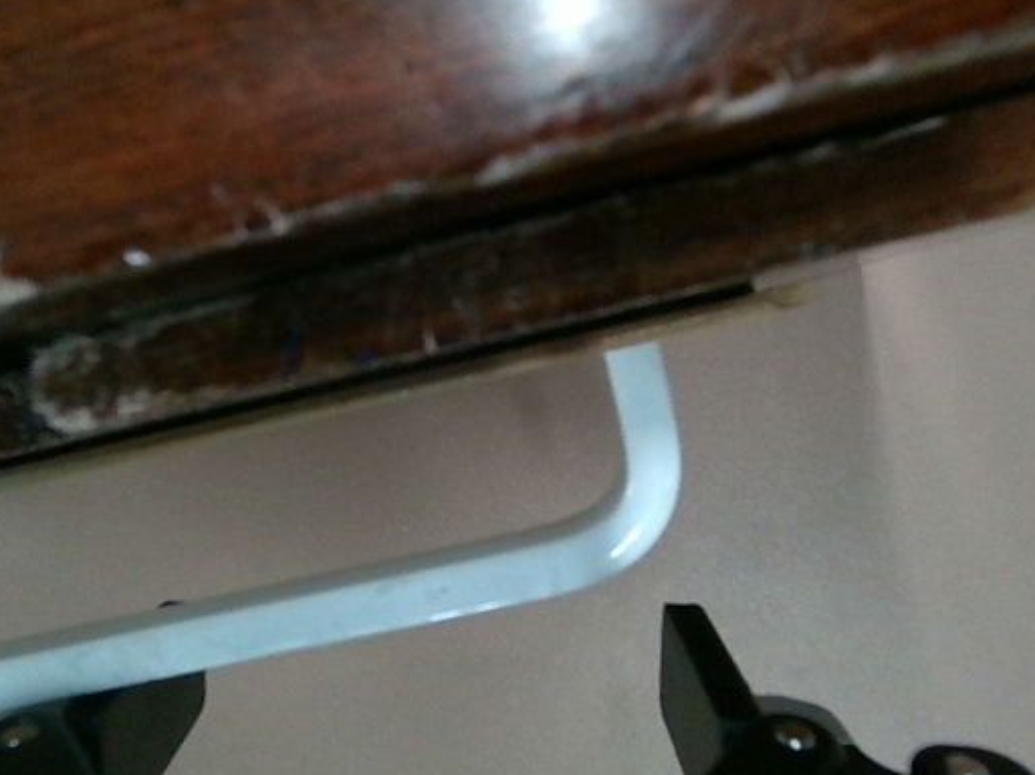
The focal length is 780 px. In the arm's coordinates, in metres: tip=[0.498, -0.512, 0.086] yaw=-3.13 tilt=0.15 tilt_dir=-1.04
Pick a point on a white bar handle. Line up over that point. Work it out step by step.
White bar handle: at (434, 586)
Going straight down, the gripper lands at: (473, 548)
Gap right in the image ≈ 0.010 m (measured parallel to the ground, though from here the point appears left of the landing spot)
Gap up in the image ≈ 0.028 m (measured parallel to the ground, though from here the point appears below the landing spot)
Image right, in the arm's axes = (cos(yaw), sin(yaw)) = (cos(-3.13), sin(-3.13)) = (-1.000, -0.012)
Image up, in the arm's axes = (-sin(yaw), cos(yaw)) = (0.012, -1.000)
Move = gap right × image right + gap up × image up = 0.010 × (-1.000, -0.012) + 0.028 × (0.012, -1.000) = (-0.010, -0.028) m
Goal = tip + move = (0.498, -0.512) + (-0.010, -0.028) = (0.488, -0.540) m
Distance to move = √((-0.010)² + (-0.028)²) = 0.030 m
Lined up before the move (within 0.02 m)? 0.030 ≥ 0.02, so no
